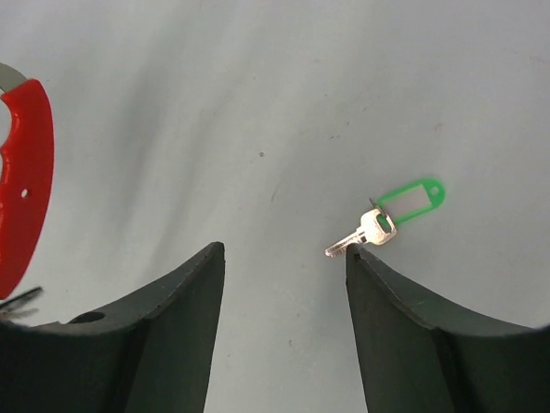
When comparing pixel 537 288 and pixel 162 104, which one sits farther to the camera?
pixel 162 104

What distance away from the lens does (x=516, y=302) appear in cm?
22.5

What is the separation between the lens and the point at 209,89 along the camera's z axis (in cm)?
32.3

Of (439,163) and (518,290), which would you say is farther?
(439,163)

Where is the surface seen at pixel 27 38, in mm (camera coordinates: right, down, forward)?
(-270, -183, 404)

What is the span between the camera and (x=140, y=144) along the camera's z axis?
0.336 meters

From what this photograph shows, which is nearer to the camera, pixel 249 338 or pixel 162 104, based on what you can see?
pixel 249 338

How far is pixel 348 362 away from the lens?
251 mm

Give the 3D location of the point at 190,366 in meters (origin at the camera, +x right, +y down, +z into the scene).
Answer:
(-0.023, 0.044, 0.099)

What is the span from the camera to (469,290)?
23.5cm

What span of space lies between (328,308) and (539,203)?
0.515 feet

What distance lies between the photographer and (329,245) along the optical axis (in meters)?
0.268

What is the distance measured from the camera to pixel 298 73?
0.980 feet

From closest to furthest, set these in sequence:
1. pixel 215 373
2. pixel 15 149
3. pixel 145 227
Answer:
pixel 15 149, pixel 215 373, pixel 145 227

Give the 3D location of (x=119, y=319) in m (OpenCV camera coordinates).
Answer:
(-0.032, 0.023, 0.075)

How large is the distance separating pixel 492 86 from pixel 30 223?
30.5cm

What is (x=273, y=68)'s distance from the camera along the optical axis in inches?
12.07

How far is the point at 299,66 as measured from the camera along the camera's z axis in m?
0.299

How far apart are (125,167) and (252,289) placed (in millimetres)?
164

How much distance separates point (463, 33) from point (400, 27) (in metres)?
0.046

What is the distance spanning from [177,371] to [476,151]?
0.789ft

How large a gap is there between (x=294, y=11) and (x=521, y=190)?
22.6 cm

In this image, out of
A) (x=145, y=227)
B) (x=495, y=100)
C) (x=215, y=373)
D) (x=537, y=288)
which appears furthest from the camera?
(x=145, y=227)
